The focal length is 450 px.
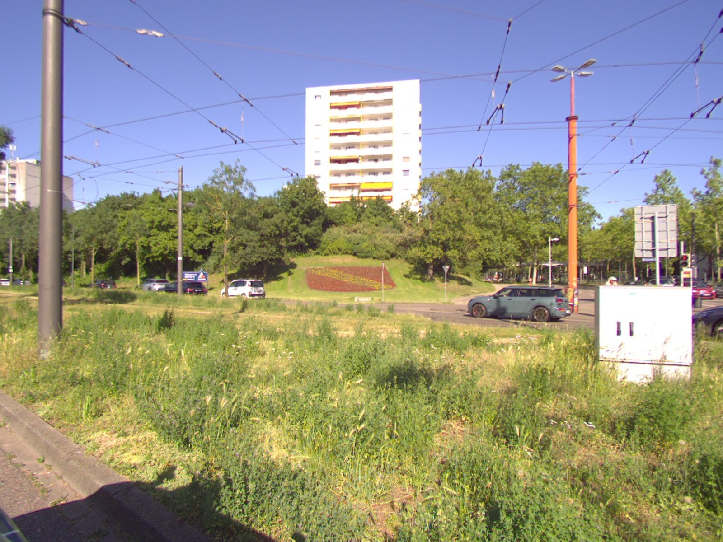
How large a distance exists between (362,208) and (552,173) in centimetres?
2987

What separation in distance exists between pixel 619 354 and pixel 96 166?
53.8 ft

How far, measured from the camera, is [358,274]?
48.8 metres

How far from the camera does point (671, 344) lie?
6.65 m

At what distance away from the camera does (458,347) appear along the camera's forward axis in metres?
8.86

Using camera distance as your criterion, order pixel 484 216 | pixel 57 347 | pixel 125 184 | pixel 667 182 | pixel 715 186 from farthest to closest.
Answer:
pixel 484 216 → pixel 667 182 → pixel 715 186 → pixel 125 184 → pixel 57 347

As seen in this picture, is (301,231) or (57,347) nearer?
(57,347)

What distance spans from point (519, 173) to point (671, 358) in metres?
74.0

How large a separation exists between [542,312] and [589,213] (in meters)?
62.0

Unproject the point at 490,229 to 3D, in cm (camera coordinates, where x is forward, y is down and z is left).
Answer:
(7193, -637, -2011)

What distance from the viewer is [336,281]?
46169mm

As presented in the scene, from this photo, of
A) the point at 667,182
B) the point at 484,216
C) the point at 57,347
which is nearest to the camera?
the point at 57,347

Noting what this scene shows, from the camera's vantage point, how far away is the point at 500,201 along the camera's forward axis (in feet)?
246

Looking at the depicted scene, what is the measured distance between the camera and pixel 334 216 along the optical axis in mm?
58158

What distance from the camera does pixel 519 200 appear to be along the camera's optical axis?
73.3 m

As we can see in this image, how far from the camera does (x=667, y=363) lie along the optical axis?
6659mm

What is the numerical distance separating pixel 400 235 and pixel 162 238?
91.9ft

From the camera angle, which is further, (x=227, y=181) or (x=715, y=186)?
(x=715, y=186)

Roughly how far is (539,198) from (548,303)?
191 ft

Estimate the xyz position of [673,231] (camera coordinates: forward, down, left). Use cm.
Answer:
(3012, -248, -1976)

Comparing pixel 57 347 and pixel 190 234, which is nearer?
pixel 57 347

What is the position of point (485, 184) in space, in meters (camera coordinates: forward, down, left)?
(76.87, -13.99, -20.55)

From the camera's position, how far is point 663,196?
180 feet
